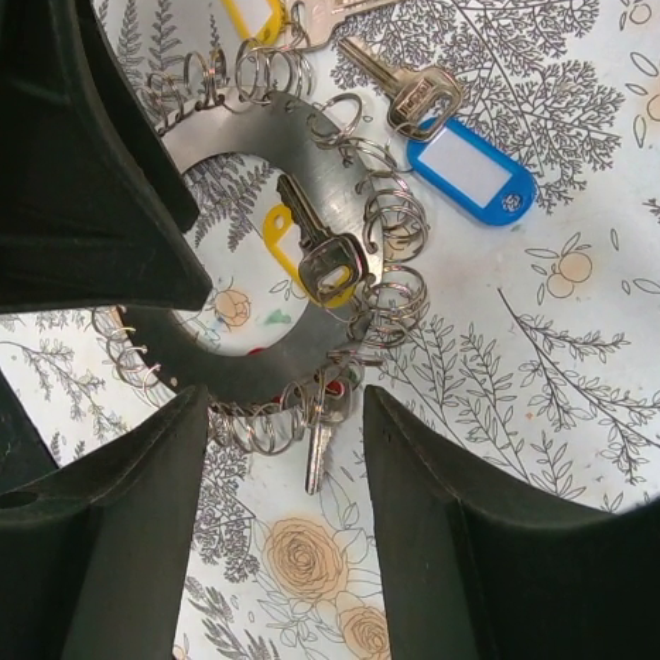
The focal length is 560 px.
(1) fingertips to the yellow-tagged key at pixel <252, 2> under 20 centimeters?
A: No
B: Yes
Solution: B
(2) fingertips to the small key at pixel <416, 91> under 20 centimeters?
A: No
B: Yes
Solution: B
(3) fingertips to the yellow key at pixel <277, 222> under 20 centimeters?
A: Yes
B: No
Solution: A
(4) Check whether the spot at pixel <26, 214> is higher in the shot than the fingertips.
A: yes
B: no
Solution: A
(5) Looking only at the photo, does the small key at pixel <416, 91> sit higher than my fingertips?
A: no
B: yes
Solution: B
